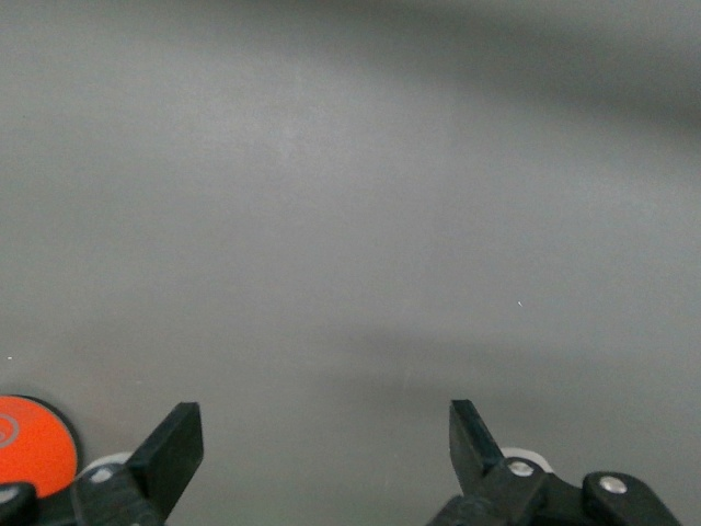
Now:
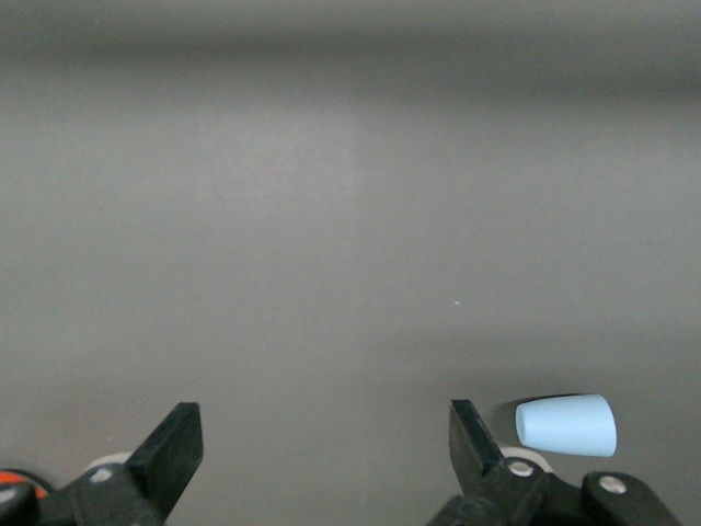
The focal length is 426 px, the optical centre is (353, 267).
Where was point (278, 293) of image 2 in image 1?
[343, 263]
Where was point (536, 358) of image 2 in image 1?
[581, 370]
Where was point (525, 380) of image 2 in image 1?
[566, 389]
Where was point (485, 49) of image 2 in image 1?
[598, 57]
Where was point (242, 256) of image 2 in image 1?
[313, 220]
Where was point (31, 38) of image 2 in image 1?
out of view
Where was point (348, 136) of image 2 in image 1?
[446, 117]
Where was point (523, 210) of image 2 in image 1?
[599, 224]
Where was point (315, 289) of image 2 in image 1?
[382, 266]
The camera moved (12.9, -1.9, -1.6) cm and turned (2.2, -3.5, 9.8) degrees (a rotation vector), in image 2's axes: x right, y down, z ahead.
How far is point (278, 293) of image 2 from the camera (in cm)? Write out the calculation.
Match in image 1: (343, 263)
Lens distortion: small
Corrected for the turn = (343, 263) rotated by (-2.2, 3.5, -9.8) degrees = (370, 279)
Parallax in x = 370 - 278 = 92 px
Pixels from centre = 370 - 353 = 17 px
Depth = (focal length × move right - pixels from centre × move ahead) / parallax = (426 × 12.9 - 17 × (-1.6)) / 92 = (5495.4 - (-27.2)) / 92 = 5522.6 / 92 = 60.0 cm
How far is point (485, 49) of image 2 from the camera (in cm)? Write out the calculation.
Match in image 1: (598, 57)
Lens distortion: small
Corrected for the turn = (598, 57) rotated by (-2.2, 3.5, -9.8) degrees = (589, 29)
Parallax in x = 589 - 485 = 104 px
Pixels from centre = 589 - 353 = 236 px
Depth = (focal length × move right - pixels from centre × move ahead) / parallax = (426 × 12.9 - 236 × (-1.6)) / 104 = (5495.4 - (-377.6)) / 104 = 5873 / 104 = 56.5 cm
